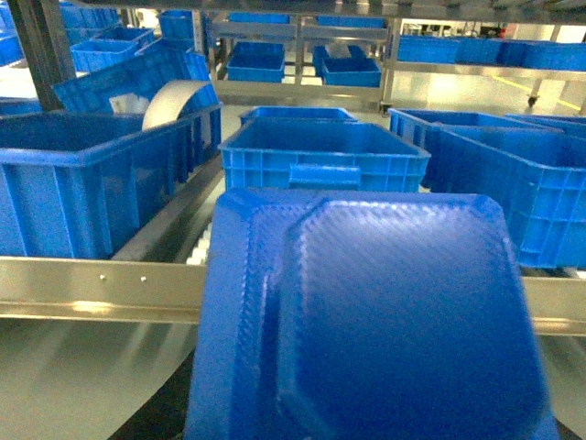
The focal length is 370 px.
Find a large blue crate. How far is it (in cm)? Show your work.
Location: (383, 162)
Edge pixels: (221, 152), (428, 156)
Apparent size = √((428 − 221)² + (156 − 152)²) = 207 px
Real size ≈ 30.0 cm
Distance from the camera = focal length × real size / apparent size = 370 × 30.0 / 207 = 53.6 cm
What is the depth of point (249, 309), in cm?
6.9
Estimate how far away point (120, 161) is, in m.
0.550
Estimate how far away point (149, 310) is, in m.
0.535
